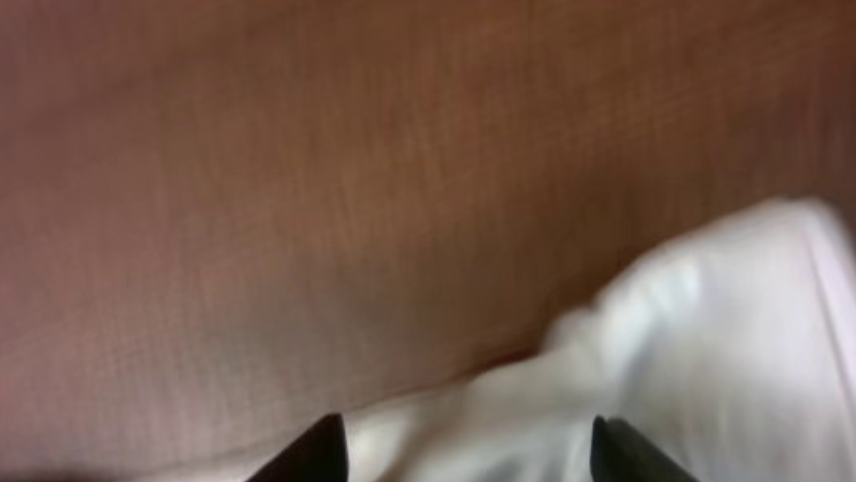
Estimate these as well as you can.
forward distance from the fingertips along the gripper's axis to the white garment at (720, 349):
2 cm.
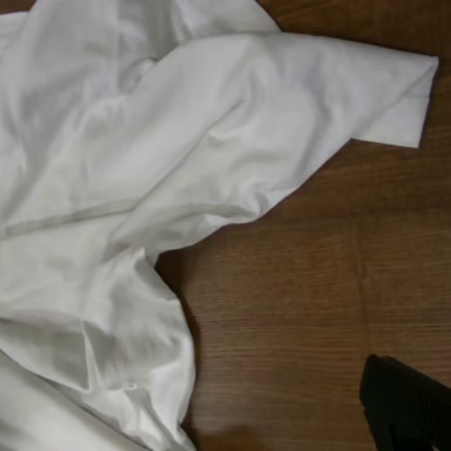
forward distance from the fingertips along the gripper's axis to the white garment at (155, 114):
18 cm.
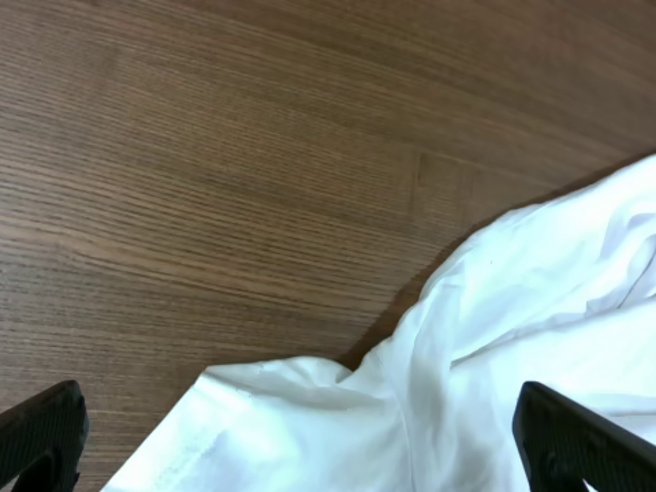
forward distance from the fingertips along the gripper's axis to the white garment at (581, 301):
15 cm.
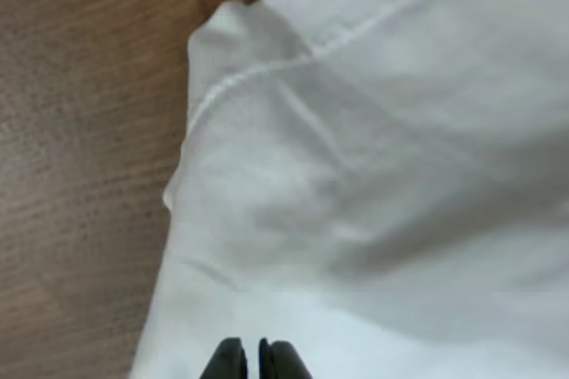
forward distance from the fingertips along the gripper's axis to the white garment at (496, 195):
6 cm.
